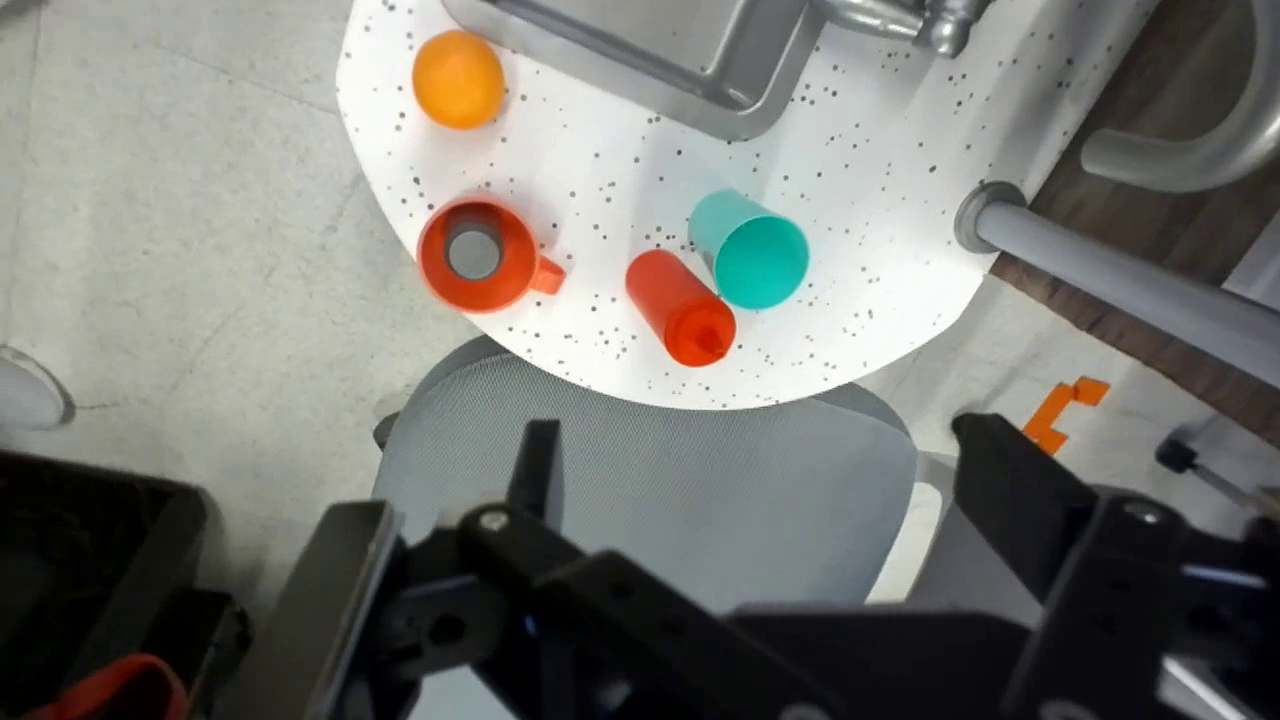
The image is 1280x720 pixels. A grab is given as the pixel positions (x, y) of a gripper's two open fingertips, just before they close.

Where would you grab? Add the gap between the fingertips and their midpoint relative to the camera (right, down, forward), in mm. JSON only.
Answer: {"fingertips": [[399, 264], [566, 242]], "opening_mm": 81, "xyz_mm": [-76, -53, 360]}

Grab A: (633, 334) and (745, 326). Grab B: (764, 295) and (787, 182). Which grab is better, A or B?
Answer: A

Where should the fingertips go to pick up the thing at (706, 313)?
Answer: [[637, 341], [744, 287]]

